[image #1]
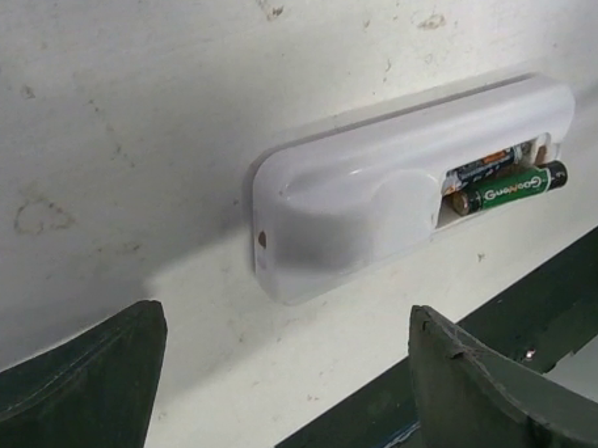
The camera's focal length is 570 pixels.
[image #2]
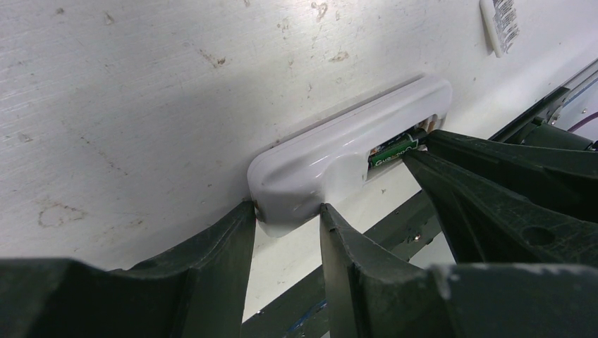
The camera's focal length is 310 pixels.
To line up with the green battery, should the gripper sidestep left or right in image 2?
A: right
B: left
A: right
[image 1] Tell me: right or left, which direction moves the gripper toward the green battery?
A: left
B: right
B: right
